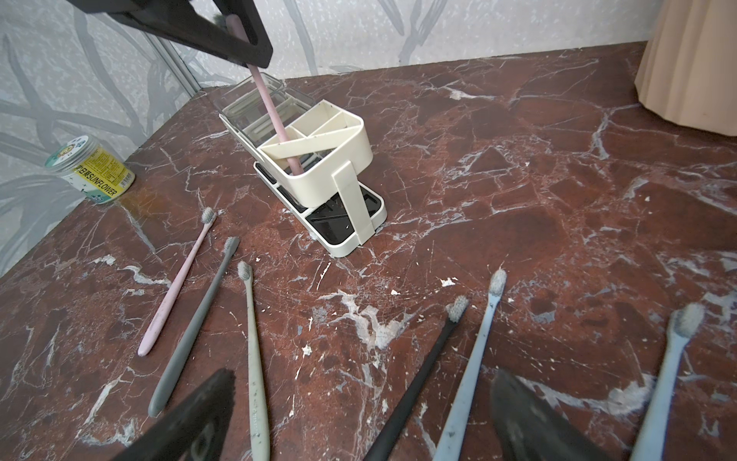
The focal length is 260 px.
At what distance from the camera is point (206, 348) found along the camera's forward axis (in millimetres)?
267

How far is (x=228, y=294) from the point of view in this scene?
0.30 m

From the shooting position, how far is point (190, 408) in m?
0.07

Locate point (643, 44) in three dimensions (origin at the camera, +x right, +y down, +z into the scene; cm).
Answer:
(38.9, -23.9, 35.3)

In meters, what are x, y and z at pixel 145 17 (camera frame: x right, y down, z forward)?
(-0.098, -0.092, 0.119)

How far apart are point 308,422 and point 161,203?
0.42m

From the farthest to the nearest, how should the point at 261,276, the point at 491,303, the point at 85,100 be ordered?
the point at 85,100, the point at 261,276, the point at 491,303

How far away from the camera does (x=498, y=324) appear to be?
0.21 metres

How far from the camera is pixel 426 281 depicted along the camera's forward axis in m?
0.25

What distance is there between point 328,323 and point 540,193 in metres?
0.25

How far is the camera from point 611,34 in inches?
15.02

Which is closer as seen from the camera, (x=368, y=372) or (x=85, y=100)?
(x=368, y=372)

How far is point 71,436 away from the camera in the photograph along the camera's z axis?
9.86 inches

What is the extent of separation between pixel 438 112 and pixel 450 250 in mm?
224

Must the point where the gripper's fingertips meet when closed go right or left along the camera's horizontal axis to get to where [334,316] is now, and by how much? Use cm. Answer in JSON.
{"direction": "left", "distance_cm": 2.5}

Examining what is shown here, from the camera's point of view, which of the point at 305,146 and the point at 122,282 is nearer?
the point at 305,146

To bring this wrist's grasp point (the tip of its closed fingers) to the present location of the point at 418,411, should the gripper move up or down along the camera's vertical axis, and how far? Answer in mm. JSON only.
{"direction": "down", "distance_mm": 74}

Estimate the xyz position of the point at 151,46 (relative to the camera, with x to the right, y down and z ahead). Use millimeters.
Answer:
(-513, -427, 638)

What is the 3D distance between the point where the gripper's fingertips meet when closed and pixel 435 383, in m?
0.13

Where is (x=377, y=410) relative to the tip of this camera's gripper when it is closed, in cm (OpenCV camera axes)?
(1.4, 7.8, 10.5)

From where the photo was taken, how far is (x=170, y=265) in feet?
1.14

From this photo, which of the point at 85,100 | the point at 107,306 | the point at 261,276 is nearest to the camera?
the point at 261,276

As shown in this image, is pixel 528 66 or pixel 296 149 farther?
pixel 528 66

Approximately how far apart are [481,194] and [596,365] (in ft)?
0.55

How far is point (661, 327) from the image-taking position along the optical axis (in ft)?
0.61

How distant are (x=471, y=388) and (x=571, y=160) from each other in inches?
9.91

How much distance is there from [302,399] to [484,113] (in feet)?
1.27
